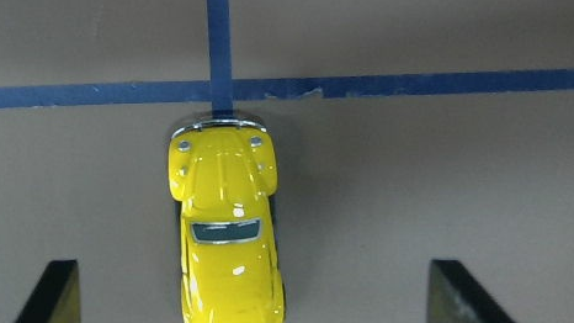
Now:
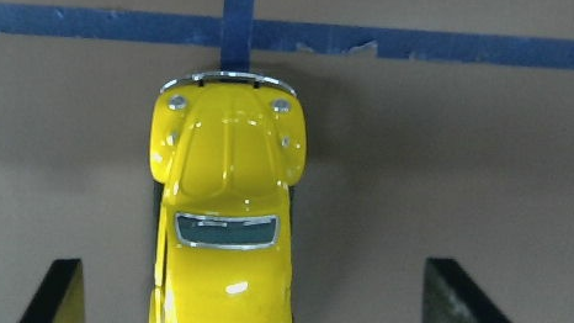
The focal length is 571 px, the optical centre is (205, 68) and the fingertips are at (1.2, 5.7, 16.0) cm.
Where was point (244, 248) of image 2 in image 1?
[240, 241]
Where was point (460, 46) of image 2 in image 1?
[381, 84]
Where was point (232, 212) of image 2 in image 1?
[229, 218]
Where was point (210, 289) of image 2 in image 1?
[219, 272]
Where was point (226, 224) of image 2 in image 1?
[226, 227]
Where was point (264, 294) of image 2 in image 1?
[256, 272]
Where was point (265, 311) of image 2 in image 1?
[258, 283]
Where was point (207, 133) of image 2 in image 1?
[207, 165]
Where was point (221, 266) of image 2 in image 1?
[225, 256]
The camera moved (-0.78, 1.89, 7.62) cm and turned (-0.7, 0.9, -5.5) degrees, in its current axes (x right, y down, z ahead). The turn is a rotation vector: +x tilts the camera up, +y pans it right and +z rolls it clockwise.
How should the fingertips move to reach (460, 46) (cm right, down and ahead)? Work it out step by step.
Same point in image 1: (381, 84)
Lens distortion: small
With the camera's turn undone = (381, 84) rotated by (0.7, -0.9, 5.5) degrees = (369, 93)
Parallax in x = 369 - 460 = -91 px
Pixels from centre = 369 - 205 = 164 px
Depth = (focal length · move right - pixels from centre · move ahead) / parallax = (571 · (-0.78) - 164 · 7.62) / (-91) = (-445.38 - 1249.68) / (-91) = -1695.06 / (-91) = 18.6 cm
Right of the camera = (x - centre x) · depth / focal length = (460 - 205) · 18.6 / 571 = 8.3 cm
Down from the camera = (y - centre y) · depth / focal length = (46 - 68) · 18.6 / 571 = -0.7 cm
Offset = (right, down, depth) - fingertips = (8.3, -0.7, 18.6) - (1.2, 5.7, 16.0) = (7.1, -6.4, 2.6) cm
Between the fingers? no
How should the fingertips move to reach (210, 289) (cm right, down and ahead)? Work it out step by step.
Same point in image 1: (219, 272)
Lens distortion: small
With the camera's turn undone = (219, 272) rotated by (0.7, -0.9, 5.5) degrees = (191, 264)
Parallax in y = 264 - 289 = -25 px
Pixels from centre = 264 - 68 = 196 px
Depth = (focal length · move down - pixels from centre · move ahead) / parallax = (571 · 1.89 - 196 · 7.62) / (-25) = (1079.19 - 1493.52) / (-25) = -414.33 / (-25) = 16.6 cm
Right of the camera = (x - centre x) · depth / focal length = (210 - 205) · 16.6 / 571 = 0.1 cm
Down from the camera = (y - centre y) · depth / focal length = (289 - 68) · 16.6 / 571 = 6.4 cm
Offset = (right, down, depth) - fingertips = (0.1, 6.4, 16.6) - (1.2, 5.7, 16.0) = (-1.1, 0.7, 0.6) cm
Between the fingers? yes
